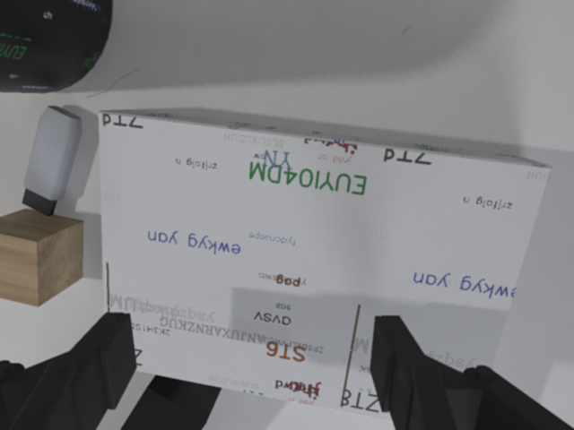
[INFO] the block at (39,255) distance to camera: 0.162 meters
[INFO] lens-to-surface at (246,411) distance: 0.204 meters
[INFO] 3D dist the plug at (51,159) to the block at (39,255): 0.042 meters
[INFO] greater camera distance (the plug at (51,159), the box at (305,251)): The plug
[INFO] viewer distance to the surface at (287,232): 0.148 meters
